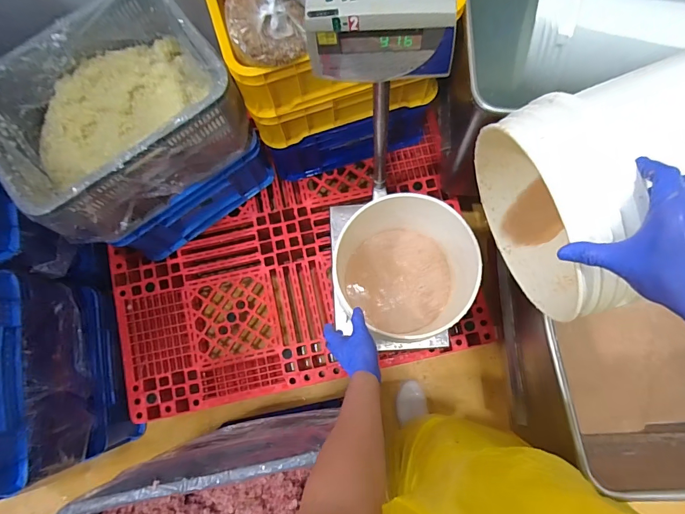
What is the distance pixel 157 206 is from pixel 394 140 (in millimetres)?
717

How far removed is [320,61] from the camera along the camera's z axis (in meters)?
0.633

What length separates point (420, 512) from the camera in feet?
1.044

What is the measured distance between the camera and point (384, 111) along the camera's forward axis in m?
0.893

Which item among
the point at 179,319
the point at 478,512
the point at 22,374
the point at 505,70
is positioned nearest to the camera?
the point at 478,512

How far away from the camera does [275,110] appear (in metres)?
0.933

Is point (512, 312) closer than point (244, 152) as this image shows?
Yes

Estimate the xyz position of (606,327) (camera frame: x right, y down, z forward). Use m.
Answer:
(0.794, 0.212, 1.124)

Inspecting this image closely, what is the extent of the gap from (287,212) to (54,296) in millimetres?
688

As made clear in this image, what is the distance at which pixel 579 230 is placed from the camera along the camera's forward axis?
0.412 m

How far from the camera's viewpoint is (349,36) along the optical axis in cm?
58.3

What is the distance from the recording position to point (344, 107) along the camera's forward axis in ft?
3.369

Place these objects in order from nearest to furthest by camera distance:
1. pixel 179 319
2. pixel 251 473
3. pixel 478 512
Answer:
pixel 478 512 < pixel 251 473 < pixel 179 319

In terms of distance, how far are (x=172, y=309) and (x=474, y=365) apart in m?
1.031

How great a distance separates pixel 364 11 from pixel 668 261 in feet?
1.549

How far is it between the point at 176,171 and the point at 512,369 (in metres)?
0.965

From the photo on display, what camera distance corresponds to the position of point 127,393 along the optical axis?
1197 millimetres

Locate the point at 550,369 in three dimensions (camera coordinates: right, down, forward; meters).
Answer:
(0.400, 0.216, 0.715)

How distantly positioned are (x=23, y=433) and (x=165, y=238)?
58.9 centimetres

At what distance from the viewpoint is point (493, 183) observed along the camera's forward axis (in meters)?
0.668

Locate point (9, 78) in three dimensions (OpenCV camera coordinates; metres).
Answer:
(-0.729, -0.388, 0.905)

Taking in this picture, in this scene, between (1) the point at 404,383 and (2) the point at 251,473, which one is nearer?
(2) the point at 251,473

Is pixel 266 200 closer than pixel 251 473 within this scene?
No
